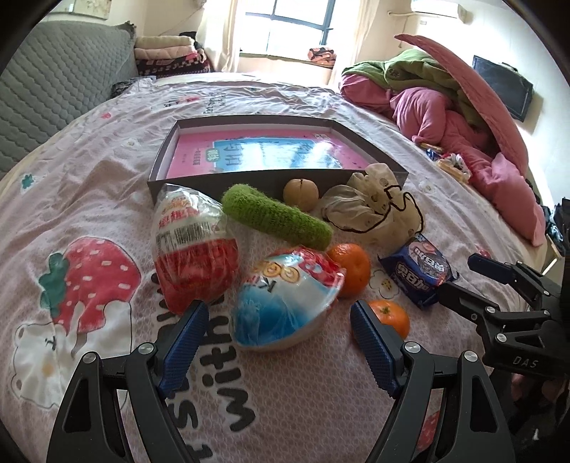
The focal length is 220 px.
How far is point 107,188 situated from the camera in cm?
20.4

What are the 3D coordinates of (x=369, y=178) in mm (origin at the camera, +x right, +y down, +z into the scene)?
(82, -62, 187)

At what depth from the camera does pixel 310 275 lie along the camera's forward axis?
0.105m

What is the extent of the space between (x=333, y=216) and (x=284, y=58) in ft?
9.891

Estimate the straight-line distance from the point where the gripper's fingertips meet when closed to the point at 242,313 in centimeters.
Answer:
3.7

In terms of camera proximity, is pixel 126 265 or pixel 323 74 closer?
pixel 126 265

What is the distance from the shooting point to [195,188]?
0.179 m

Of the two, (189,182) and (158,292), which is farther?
(189,182)

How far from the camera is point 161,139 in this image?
30.0 centimetres

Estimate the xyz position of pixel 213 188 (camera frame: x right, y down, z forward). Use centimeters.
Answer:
(-6.0, -5.0, 18.4)

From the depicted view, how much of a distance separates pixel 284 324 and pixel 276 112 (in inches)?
21.00

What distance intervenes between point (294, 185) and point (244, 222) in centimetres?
8.0

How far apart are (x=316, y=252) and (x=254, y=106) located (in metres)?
0.521

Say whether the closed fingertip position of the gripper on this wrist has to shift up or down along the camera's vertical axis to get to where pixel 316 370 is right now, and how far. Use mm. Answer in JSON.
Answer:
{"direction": "down", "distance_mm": 38}

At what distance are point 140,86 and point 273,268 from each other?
1.028 meters

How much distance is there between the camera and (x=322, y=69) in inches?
89.04

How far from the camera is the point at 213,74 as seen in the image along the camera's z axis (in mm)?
1112

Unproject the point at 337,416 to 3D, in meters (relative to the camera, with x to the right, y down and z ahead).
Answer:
(0.031, 0.096, 0.091)

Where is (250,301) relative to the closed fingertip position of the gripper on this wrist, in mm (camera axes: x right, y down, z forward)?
(-14, -8, -33)

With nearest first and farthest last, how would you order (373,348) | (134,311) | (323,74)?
(373,348) → (134,311) → (323,74)

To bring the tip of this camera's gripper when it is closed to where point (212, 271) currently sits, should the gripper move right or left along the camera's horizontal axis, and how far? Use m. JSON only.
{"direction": "left", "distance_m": 0.035}

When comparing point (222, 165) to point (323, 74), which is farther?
point (323, 74)

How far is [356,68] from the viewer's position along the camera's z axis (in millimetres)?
808

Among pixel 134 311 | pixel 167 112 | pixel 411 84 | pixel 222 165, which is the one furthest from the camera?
pixel 411 84

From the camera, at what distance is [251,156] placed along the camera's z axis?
273 mm

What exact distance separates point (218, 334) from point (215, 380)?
29 mm

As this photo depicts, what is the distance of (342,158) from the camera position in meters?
0.310
